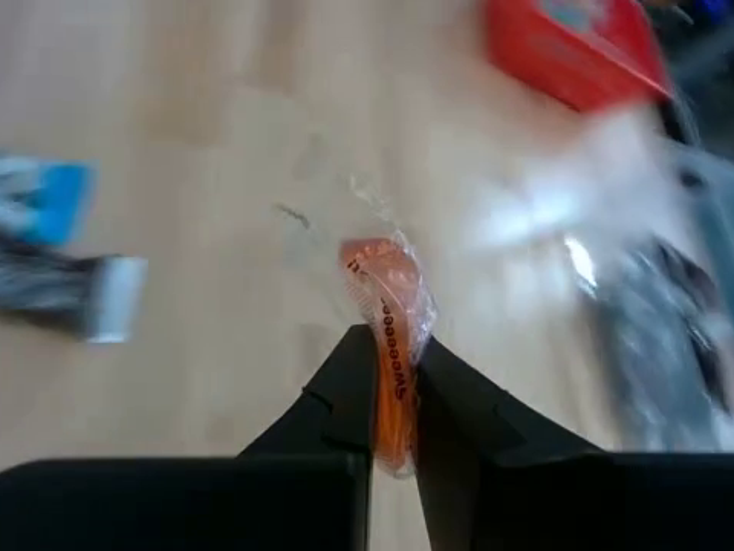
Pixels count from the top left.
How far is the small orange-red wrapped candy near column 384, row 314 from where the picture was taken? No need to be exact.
about 4 inches
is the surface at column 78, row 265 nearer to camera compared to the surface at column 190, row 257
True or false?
true
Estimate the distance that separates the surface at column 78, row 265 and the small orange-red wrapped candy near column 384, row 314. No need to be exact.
about 5 inches
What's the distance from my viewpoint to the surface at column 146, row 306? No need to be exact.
about 7 inches
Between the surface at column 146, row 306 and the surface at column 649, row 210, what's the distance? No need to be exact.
about 16 inches
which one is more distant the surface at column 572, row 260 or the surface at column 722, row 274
the surface at column 722, row 274
